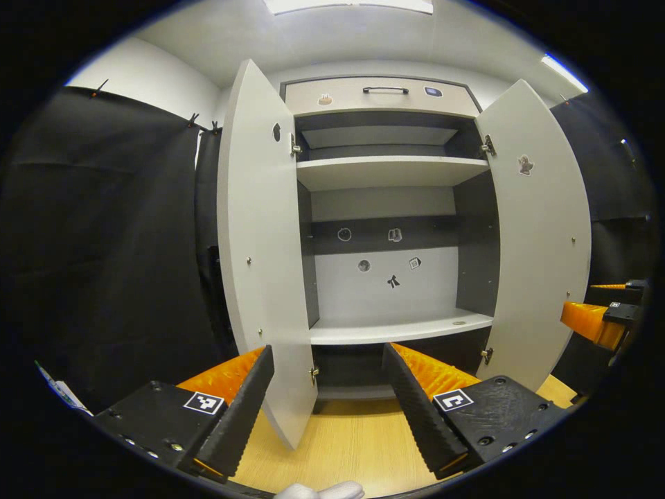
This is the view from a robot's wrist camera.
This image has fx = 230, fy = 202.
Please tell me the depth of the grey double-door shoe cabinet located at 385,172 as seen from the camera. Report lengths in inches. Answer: 18.7 inches, roughly.
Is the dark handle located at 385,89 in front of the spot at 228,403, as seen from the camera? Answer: No.
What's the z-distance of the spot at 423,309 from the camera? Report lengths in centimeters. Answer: 64.1 centimeters from the camera.
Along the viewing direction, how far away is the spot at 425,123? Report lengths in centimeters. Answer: The camera is 42.1 centimeters from the spot at 425,123.
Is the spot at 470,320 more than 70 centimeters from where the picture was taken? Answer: No.
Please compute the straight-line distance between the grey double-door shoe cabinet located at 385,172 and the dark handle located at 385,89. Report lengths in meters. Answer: 0.231 meters
